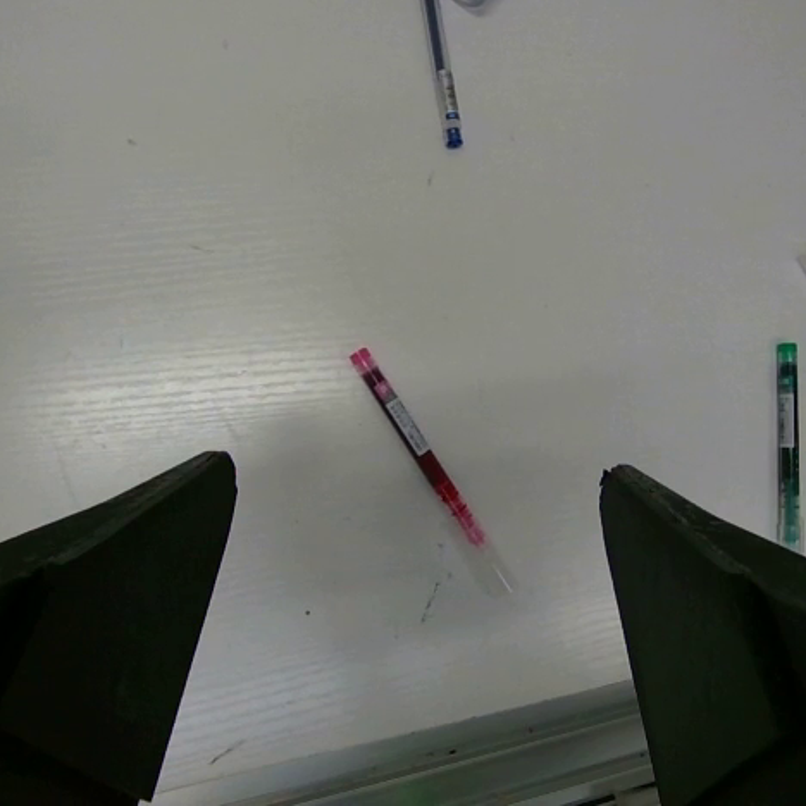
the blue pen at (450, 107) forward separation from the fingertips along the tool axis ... 9.7 in.
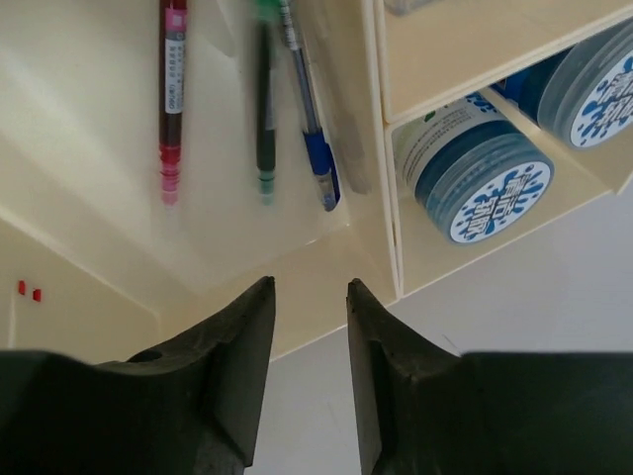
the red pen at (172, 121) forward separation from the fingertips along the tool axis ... 2.3 in.
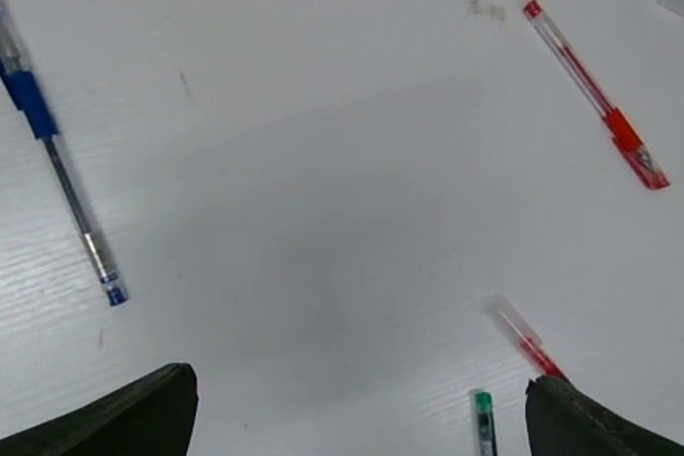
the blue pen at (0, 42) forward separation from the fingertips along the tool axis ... 7.2 in.
